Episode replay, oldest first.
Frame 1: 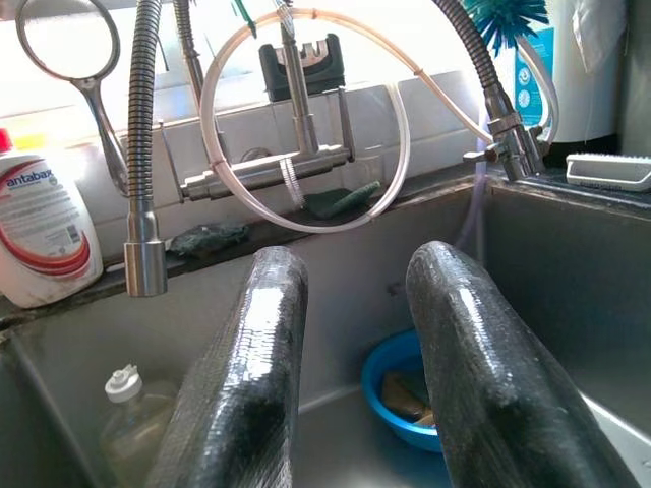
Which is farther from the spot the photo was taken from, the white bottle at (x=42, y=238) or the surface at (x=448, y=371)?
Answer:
The white bottle at (x=42, y=238).
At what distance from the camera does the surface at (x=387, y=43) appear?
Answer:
Roughly 38.8 cm.
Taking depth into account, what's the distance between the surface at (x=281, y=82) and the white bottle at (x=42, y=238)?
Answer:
Roughly 27.2 cm.
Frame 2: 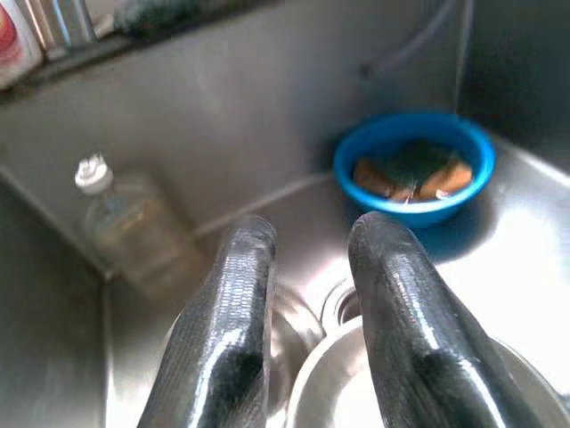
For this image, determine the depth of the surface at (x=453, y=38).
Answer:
Roughly 40.0 cm.
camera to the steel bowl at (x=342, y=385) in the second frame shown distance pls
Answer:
Roughly 26.9 cm.
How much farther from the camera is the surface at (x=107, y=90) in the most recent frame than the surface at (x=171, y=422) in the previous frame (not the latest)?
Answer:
24.1 cm.
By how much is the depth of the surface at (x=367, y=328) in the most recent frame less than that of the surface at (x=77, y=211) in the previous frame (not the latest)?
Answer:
29.5 cm.
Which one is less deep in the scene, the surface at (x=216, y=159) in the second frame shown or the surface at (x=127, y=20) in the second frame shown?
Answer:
The surface at (x=127, y=20) in the second frame shown.
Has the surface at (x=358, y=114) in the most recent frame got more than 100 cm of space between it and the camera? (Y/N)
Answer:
N.
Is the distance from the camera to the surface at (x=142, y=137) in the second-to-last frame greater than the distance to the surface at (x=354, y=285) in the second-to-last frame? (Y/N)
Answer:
N.
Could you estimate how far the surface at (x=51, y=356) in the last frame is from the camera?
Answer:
Roughly 27.4 cm.
